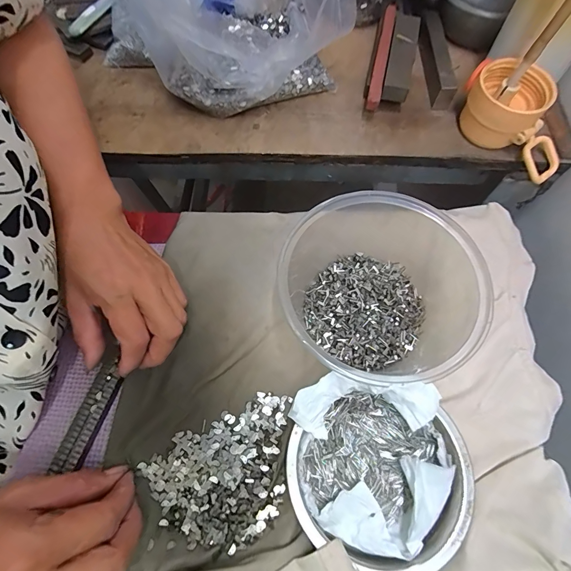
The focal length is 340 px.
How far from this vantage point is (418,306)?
292 millimetres

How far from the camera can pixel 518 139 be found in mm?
310

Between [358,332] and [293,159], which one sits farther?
[293,159]

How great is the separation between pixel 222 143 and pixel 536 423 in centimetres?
36.4

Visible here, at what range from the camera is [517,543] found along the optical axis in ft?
0.741

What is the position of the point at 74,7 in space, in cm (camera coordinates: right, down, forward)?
(-25.2, -33.3, 40.7)

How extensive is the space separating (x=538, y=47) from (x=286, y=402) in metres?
0.337

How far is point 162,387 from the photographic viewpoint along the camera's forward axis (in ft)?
0.889

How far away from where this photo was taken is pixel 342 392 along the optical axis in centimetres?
24.8

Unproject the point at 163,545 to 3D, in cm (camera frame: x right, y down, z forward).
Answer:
(-8.2, 17.5, 22.9)

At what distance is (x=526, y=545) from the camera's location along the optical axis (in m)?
0.225

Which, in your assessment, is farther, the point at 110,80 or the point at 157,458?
the point at 110,80

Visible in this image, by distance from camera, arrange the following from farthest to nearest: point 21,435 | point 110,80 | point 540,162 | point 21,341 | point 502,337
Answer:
point 110,80, point 540,162, point 502,337, point 21,435, point 21,341

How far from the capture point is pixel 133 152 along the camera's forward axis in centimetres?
33.3

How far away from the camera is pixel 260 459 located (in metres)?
0.247

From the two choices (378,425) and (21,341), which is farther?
(378,425)

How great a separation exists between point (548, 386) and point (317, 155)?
0.938 feet

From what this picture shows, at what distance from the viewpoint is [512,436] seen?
0.852ft

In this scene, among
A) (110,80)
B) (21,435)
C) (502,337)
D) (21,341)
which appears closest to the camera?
(21,341)

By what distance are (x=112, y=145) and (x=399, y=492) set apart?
15.52 inches

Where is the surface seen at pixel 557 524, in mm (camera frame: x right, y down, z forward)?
(181, 159, 227)

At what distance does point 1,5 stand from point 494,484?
1.531 feet

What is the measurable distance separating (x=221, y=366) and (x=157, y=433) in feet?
0.219
